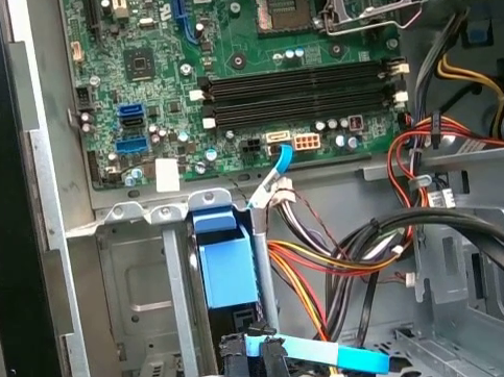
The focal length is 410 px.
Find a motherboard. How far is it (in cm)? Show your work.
Location: (208, 63)
Opposite edges: (72, 72), (405, 72)
Size in pixels = 405 - 72 = 333 px
Physical size ≈ 24.0 cm
Distance = focal length × physical size / size in pixels = 410 × 24.0 / 333 = 29.5 cm
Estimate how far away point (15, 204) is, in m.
0.143
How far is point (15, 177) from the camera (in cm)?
14.3
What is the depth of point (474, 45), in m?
0.326
